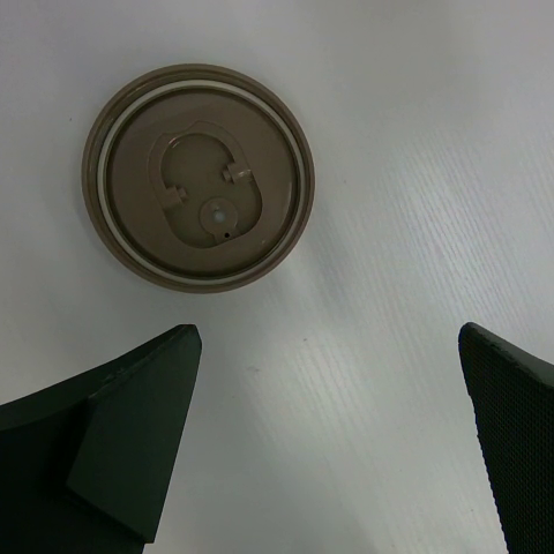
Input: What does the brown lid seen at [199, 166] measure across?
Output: 11.8 centimetres.
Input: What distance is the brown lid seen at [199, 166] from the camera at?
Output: 24.1 centimetres.
